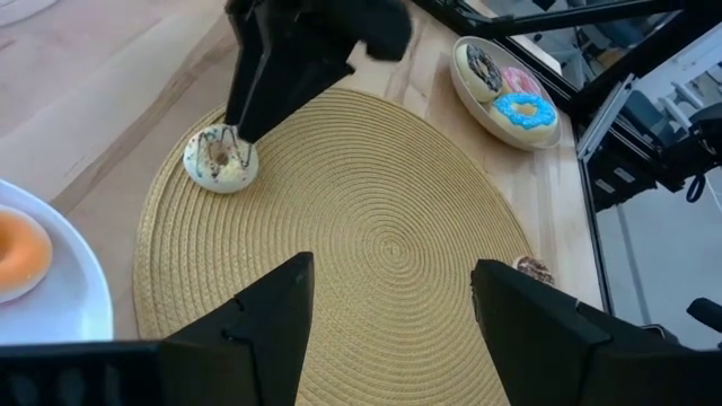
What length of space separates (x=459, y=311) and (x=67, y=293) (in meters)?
0.269

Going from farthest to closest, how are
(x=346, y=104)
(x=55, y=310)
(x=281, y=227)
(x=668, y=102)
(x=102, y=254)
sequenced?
(x=668, y=102), (x=346, y=104), (x=281, y=227), (x=102, y=254), (x=55, y=310)

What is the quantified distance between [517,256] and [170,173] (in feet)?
1.079

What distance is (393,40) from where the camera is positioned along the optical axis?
0.583 ft

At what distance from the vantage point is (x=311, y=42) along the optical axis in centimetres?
19.8

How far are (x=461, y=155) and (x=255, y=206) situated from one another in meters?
0.254

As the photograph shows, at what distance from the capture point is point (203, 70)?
30.6 centimetres

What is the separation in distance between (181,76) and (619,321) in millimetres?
324

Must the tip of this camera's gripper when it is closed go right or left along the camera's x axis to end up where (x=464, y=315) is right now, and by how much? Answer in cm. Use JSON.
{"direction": "right", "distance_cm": 7.5}

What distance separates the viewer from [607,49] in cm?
297.2

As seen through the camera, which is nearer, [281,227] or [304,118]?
[281,227]

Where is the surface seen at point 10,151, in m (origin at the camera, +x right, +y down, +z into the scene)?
(-0.206, -0.032, 0.211)

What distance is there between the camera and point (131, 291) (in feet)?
0.675

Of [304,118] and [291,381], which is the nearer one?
[291,381]

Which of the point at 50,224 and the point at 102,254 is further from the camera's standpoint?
the point at 102,254

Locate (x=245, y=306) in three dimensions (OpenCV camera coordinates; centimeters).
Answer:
(-2.3, 1.9, 7.0)

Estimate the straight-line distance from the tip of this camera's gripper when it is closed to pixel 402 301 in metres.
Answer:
0.188

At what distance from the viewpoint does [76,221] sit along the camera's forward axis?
0.210 m

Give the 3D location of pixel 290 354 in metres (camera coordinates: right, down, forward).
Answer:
(-0.016, 0.033, 0.080)

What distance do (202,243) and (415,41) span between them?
409 mm

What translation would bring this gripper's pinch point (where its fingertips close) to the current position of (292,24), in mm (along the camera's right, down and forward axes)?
(-47, -114, 79)

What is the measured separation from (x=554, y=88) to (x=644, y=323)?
196.8 cm

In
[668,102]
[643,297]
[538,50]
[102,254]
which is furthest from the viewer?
[668,102]

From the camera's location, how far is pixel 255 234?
257 millimetres

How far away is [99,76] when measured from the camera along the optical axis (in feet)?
0.851

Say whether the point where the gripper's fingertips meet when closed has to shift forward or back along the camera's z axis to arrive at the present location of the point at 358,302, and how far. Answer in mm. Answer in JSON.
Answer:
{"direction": "forward", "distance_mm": 160}

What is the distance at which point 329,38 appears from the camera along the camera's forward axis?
0.199 m
